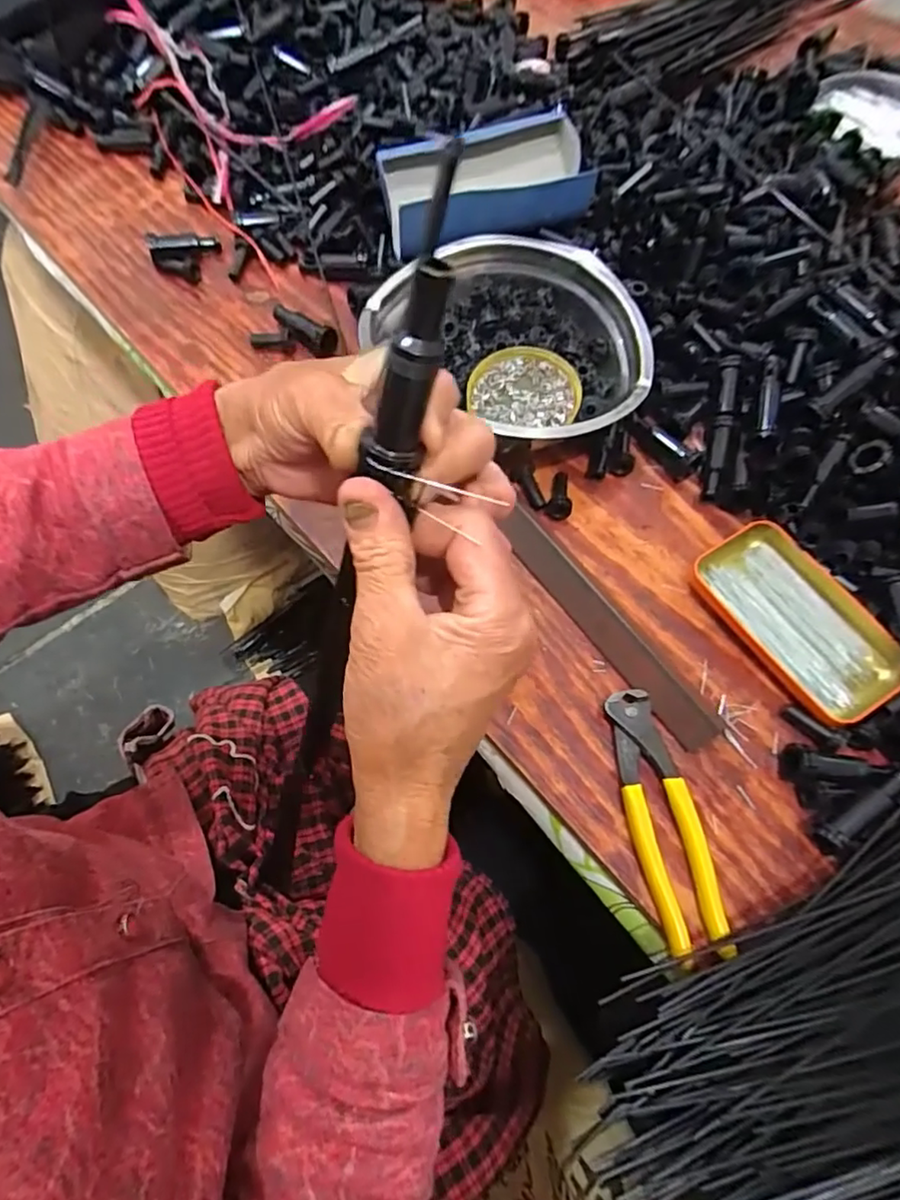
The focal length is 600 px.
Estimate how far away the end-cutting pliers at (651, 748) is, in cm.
37.4
